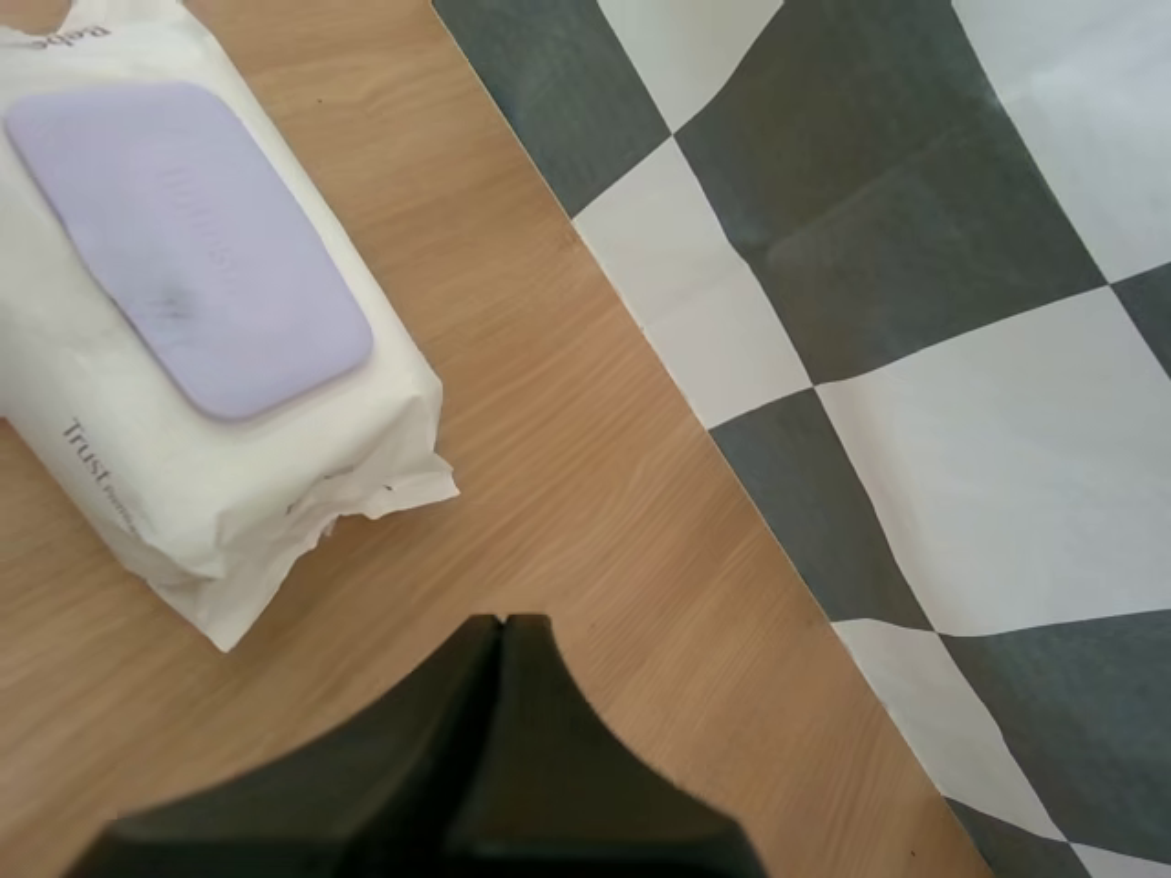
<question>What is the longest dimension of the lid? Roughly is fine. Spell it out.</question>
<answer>eleven centimetres</answer>
